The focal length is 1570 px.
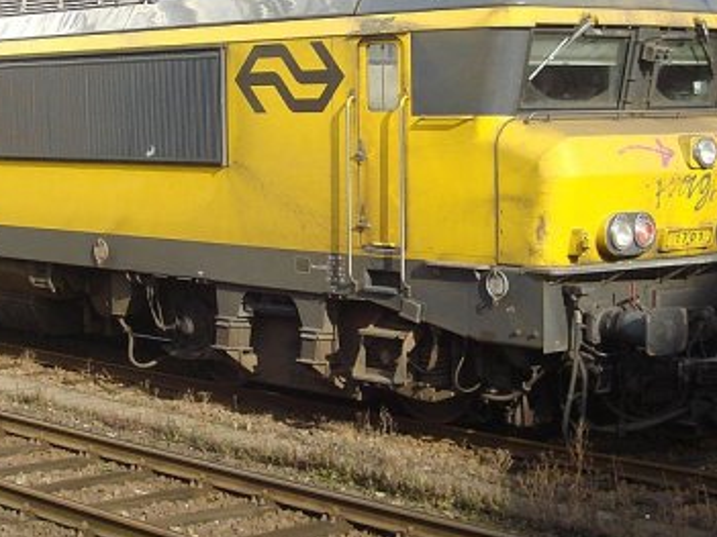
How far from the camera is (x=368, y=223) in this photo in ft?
36.1

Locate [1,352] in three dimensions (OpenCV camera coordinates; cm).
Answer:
(-369, 86, 1620)

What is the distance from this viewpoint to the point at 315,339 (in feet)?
37.9

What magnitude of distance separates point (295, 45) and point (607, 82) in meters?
2.27

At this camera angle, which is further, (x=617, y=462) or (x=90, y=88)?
(x=90, y=88)

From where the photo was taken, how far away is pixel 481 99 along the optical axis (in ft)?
34.0

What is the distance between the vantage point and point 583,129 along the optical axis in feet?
34.4

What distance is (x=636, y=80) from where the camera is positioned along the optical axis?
11.2 meters

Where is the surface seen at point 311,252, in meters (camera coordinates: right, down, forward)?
(-0.34, -0.12, 11.40)

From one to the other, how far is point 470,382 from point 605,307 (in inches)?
52.4

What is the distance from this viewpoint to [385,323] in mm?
11305

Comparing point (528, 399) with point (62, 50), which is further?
point (62, 50)

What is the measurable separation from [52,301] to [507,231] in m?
6.77

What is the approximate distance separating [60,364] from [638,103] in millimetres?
6739

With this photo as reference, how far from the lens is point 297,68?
37.5ft

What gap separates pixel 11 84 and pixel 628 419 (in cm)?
649

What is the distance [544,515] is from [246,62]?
4.38m

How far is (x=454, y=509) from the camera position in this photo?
9855 millimetres

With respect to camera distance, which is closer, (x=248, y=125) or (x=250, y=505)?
(x=250, y=505)

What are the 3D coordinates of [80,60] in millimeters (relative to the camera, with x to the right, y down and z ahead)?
(-2379, -1785, 13368)

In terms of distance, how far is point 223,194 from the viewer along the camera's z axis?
39.8 ft
